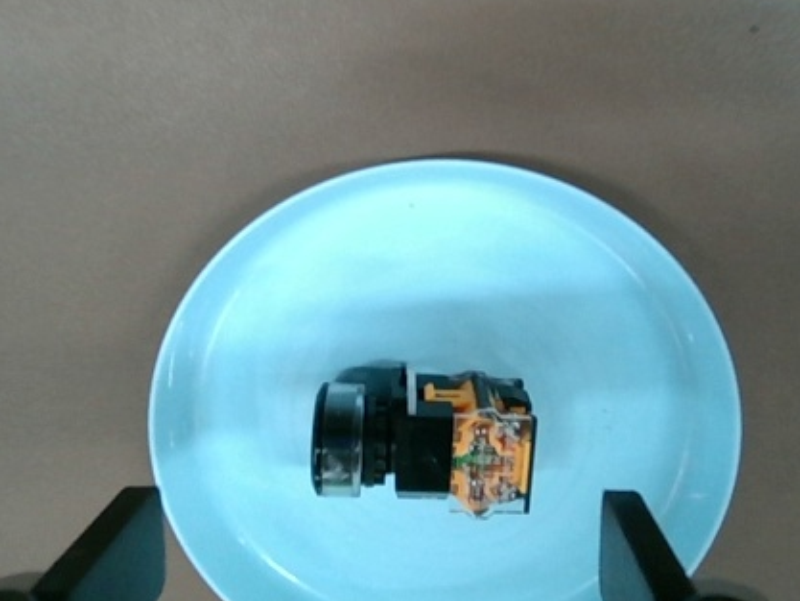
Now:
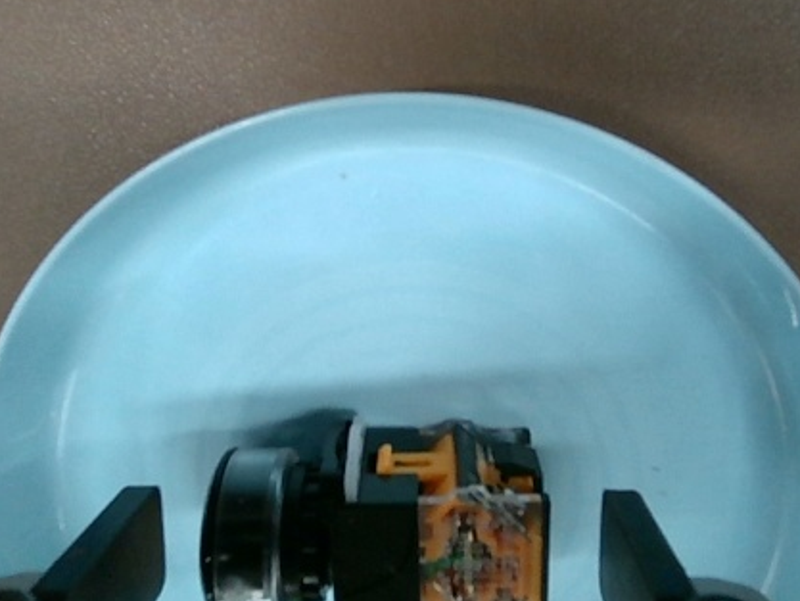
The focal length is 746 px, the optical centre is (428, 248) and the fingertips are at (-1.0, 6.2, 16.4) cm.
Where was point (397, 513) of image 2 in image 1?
[440, 423]
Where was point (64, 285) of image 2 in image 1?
[219, 275]
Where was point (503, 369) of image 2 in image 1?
[506, 336]
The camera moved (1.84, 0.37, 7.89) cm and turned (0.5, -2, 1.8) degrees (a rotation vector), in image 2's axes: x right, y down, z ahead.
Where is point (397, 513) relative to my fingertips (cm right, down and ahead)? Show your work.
In image 1: (440, 423)
Lens distortion: small
Corrected for the turn = (440, 423) rotated by (-0.5, 2, -1.8) degrees = (472, 429)
Shift in y = 429 − 513 = -84 px
Pixels from centre = 429 − 248 = 181 px
Depth = (focal length × move down − pixels from centre × move ahead) ÷ shift = (746 × 0.37 − 181 × 7.89) ÷ (-84) = (276.02 − 1428.09) ÷ (-84) = -1152.07 ÷ (-84) = 13.7 cm
Right of the camera = (x − centre x) × depth ÷ focal length = (397 − 428) × 13.7 ÷ 746 = -0.6 cm
Down from the camera = (y − centre y) × depth ÷ focal length = (513 − 248) × 13.7 ÷ 746 = 4.9 cm
Offset = (right, down, depth) − fingertips = (-0.6, 4.9, 13.7) − (-1.0, 6.2, 16.4) = (0.4, -1.3, -2.7) cm
Between the fingers? maybe
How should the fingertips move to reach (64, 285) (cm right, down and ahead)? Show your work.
In image 1: (219, 275)
Lens distortion: small
Corrected for the turn = (219, 275) rotated by (-0.5, 2, -1.8) degrees = (248, 287)
Shift in x = 248 − 64 = 184 px
Pixels from centre = 248 − 428 = -180 px
Depth = (focal length × move right − pixels from centre × move ahead) ÷ shift = (746 × 1.84 − (-180) × 7.89) ÷ 184 = (1372.64 − (-1420.2)) ÷ 184 = 2792.84 ÷ 184 = 15.2 cm
Right of the camera = (x − centre x) × depth ÷ focal length = (64 − 428) × 15.2 ÷ 746 = -7.4 cm
Down from the camera = (y − centre y) × depth ÷ focal length = (285 − 248) × 15.2 ÷ 746 = 0.8 cm
Offset = (right, down, depth) − fingertips = (-7.4, 0.8, 15.2) − (-1.0, 6.2, 16.4) = (-6.4, -5.4, -1.2) cm
Between the fingers? no
